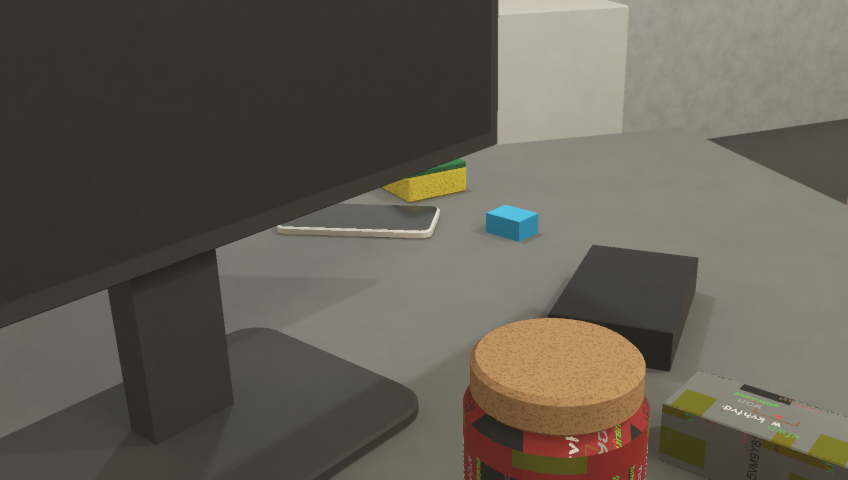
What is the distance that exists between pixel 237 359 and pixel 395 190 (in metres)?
0.370

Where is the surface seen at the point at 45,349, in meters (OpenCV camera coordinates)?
(-0.269, 0.078, 0.638)

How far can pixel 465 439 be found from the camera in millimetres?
328

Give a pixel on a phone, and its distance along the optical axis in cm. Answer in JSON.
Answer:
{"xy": [366, 221], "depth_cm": 84.2}

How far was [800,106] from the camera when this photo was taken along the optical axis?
13.901 ft

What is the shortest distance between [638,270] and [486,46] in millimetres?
200

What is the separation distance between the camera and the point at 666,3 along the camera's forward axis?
148.61 inches

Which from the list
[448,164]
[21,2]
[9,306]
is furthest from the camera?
[448,164]

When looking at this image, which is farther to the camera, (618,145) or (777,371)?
(618,145)

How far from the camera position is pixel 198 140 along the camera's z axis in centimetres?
47.1

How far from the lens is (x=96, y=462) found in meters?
0.493

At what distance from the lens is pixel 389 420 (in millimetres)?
524

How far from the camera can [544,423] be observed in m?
0.298

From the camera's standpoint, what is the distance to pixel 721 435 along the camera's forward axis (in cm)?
46.7

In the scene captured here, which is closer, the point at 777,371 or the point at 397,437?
the point at 397,437

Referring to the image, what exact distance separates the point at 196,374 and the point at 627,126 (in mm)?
3587

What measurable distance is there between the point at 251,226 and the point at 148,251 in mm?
68

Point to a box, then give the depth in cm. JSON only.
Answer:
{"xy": [633, 298], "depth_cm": 62.4}

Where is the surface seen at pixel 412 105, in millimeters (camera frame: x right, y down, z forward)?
(-8, -89, 595)
